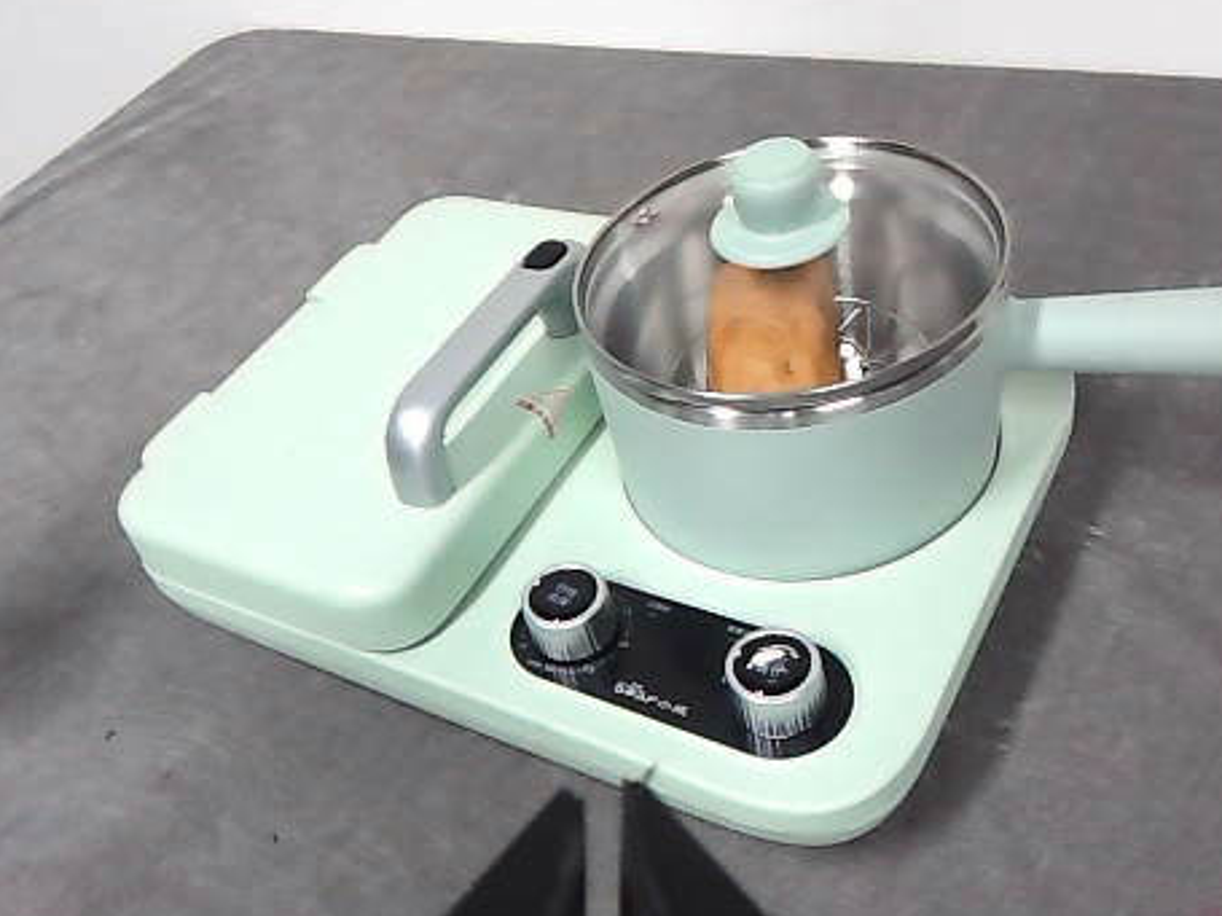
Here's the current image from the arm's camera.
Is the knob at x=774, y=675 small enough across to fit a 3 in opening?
yes
